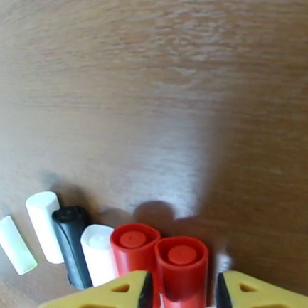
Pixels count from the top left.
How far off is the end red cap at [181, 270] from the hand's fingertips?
It measures 0.4 inches.

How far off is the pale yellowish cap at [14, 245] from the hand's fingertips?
It measures 5.2 inches.

